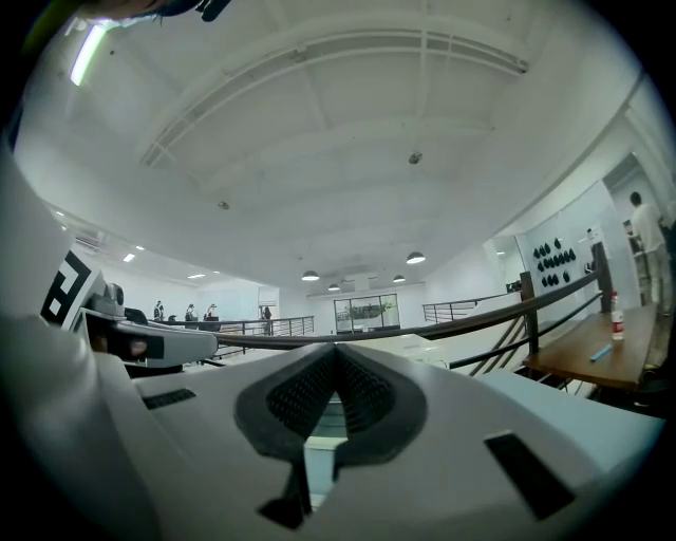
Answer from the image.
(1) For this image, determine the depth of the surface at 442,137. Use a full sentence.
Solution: The surface at 442,137 sits 190 cm from the camera.
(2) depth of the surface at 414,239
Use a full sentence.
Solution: The depth at the surface at 414,239 is 467 cm.
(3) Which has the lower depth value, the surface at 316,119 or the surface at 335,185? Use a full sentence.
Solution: In this photo, of the surface at 316,119 and the surface at 335,185, the one closer to the camera is the surface at 316,119.
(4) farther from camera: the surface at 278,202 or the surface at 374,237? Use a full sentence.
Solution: Seen from the camera, of the surface at 278,202 and the surface at 374,237 the further one is the surface at 374,237.
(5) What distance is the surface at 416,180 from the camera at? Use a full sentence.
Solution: From the lens, the surface at 416,180 is about 280 cm away.
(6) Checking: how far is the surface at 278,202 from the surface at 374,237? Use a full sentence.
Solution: The 3D distance between the surface at 278,202 and the surface at 374,237 comes to 275 cm.
